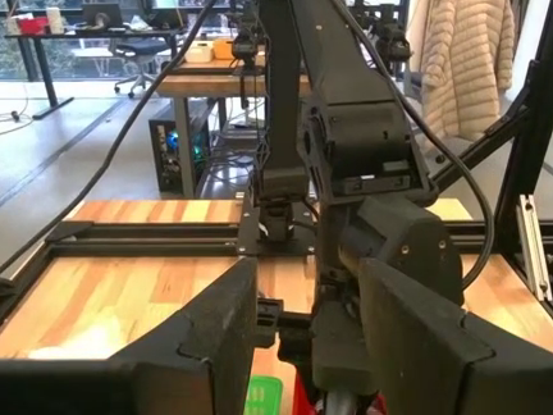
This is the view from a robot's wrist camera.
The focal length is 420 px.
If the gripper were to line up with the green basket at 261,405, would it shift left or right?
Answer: Left
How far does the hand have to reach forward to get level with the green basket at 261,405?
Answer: 20.0 cm
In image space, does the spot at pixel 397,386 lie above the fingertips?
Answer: No
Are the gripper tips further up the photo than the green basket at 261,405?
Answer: Yes
